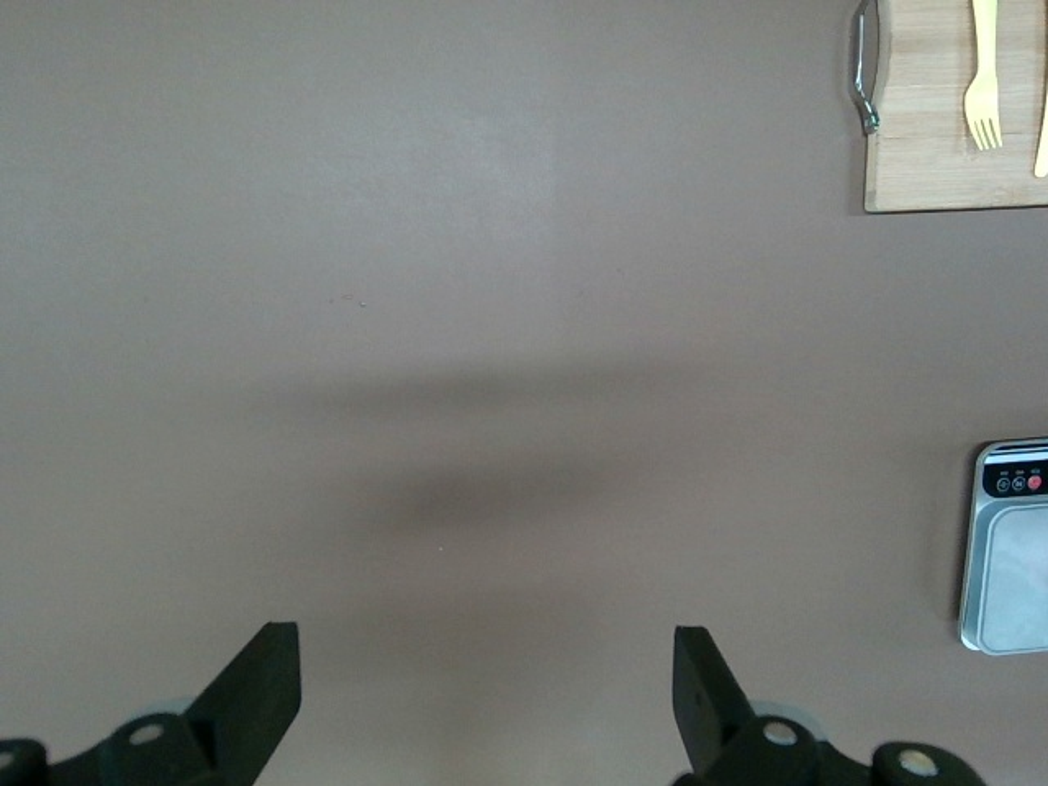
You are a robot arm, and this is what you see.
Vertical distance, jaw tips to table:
14.2 inches.
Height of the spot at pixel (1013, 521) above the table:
1.3 inches.
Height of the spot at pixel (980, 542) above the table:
1.0 inches.
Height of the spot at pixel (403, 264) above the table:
0.0 inches.
